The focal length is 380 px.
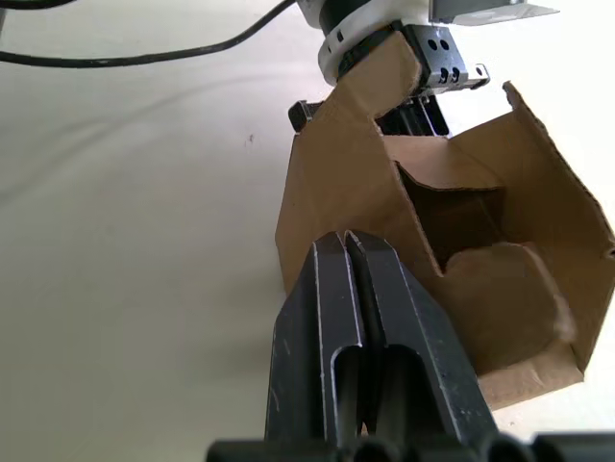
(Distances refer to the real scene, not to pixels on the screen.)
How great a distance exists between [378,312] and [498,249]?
0.112 feet

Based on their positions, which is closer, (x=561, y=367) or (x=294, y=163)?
(x=561, y=367)

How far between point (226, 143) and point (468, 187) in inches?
5.90

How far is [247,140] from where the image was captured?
0.738 ft

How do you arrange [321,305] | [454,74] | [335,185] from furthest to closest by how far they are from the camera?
1. [454,74]
2. [335,185]
3. [321,305]

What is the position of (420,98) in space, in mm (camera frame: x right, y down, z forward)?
(59, -69, 188)

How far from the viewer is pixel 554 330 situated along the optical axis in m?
0.070

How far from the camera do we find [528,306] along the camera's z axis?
0.241 feet

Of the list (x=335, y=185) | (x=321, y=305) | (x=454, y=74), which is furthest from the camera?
(x=454, y=74)

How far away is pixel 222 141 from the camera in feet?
0.729

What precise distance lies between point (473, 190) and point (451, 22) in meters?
0.123

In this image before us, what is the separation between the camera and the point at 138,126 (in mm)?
221

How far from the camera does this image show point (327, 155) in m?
0.118

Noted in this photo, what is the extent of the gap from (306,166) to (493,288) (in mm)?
72

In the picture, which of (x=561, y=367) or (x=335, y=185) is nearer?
(x=561, y=367)

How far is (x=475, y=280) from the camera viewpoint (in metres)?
0.081

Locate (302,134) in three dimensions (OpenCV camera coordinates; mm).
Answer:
(-1, -35, 131)

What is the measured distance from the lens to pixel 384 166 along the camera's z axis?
99 millimetres

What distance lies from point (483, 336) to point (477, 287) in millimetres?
10

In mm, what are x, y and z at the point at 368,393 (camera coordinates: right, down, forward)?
(11, 28, 65)

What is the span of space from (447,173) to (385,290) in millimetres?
65

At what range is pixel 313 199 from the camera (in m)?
0.122
